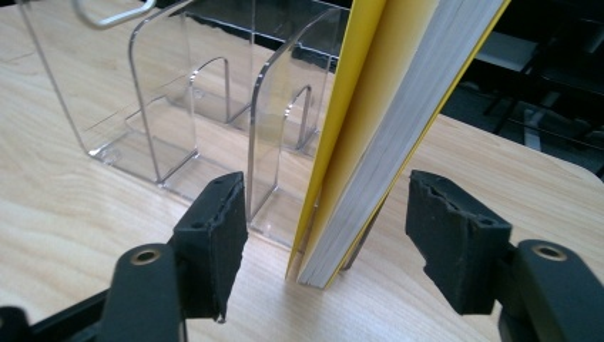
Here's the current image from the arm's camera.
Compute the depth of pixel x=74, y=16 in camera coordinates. I'd estimate 22.1 cm.
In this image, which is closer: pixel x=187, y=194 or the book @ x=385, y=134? The book @ x=385, y=134 is nearer.
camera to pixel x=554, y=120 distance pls I'd estimate 166.6 cm.
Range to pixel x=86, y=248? About 20.6 cm.
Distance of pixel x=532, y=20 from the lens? That's 145.7 cm.
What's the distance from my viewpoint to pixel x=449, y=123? That's 37.7 cm.
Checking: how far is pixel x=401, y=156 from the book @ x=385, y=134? 1.2 cm or so.
